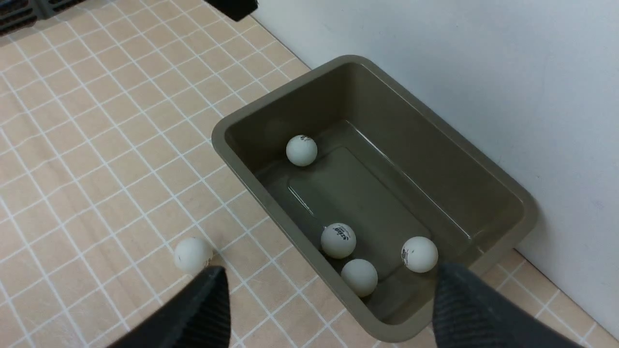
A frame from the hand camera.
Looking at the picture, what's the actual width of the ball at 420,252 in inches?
Close to 1.5 inches.

